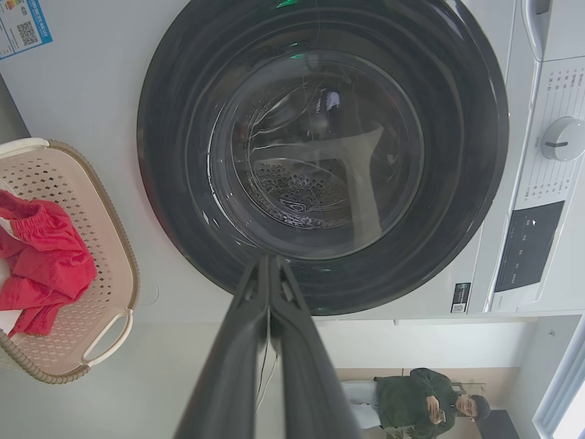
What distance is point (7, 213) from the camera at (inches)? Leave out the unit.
12.6
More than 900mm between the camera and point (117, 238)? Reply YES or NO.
NO.
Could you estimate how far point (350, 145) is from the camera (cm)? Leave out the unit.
44.6
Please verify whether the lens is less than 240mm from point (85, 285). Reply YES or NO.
NO.
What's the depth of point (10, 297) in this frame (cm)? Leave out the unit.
32.6
